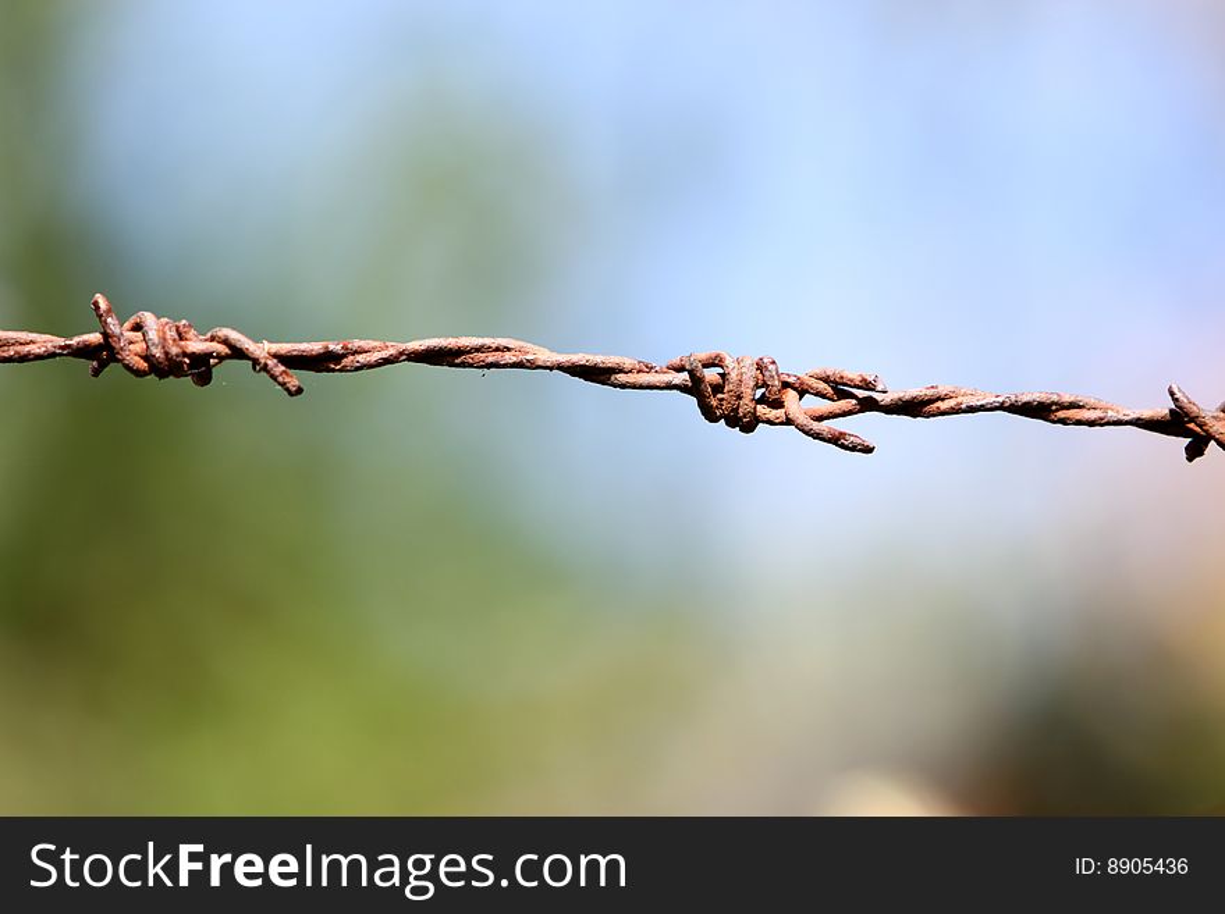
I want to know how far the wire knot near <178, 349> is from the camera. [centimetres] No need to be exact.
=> The wire knot near <178, 349> has a depth from the camera of 27 centimetres.
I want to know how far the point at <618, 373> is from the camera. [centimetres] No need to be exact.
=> The point at <618, 373> has a depth from the camera of 28 centimetres.
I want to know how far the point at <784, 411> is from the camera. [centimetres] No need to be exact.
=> The point at <784, 411> has a depth from the camera of 28 centimetres.
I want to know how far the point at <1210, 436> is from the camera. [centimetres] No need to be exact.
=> The point at <1210, 436> has a depth from the camera of 28 centimetres.
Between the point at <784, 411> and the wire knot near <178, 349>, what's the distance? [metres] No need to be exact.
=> In the real scene, the point at <784, 411> and the wire knot near <178, 349> are separated by 0.10 metres, point to point.
